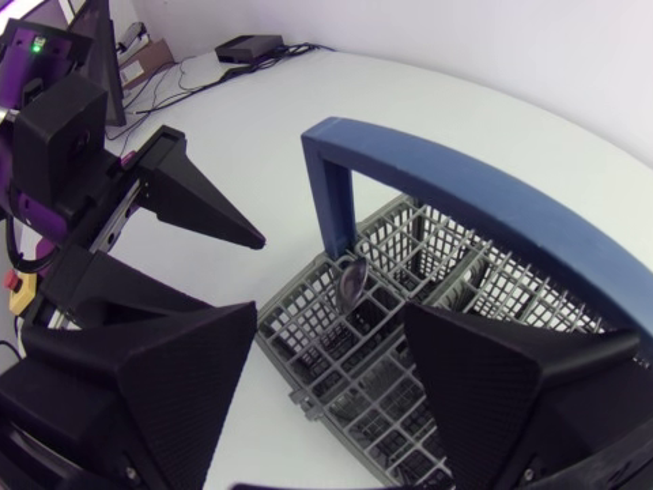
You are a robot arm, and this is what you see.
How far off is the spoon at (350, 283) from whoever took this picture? 15.2 cm
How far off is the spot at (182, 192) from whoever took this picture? 16.1 cm
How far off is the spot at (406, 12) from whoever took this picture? 48.9 cm
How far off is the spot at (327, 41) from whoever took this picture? 70.6 cm
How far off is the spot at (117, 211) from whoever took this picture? 14.9 cm
